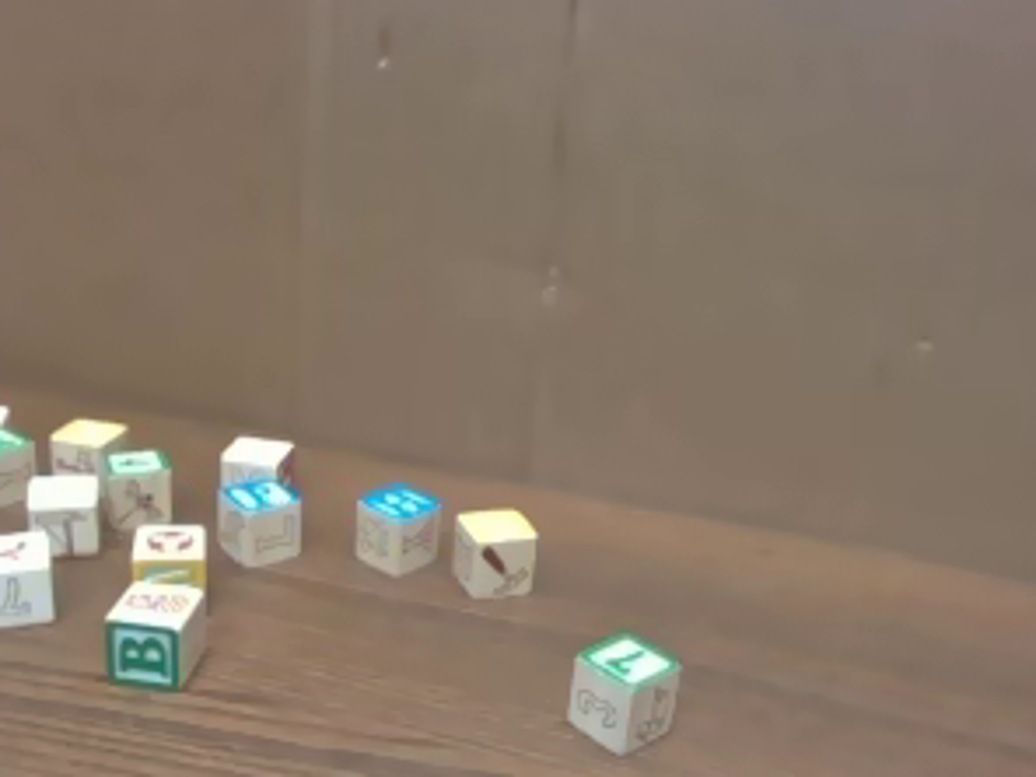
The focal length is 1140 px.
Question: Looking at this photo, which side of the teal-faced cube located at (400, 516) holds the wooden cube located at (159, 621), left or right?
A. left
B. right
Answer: A

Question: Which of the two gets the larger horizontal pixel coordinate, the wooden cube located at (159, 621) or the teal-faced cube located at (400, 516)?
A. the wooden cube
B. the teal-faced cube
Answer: B

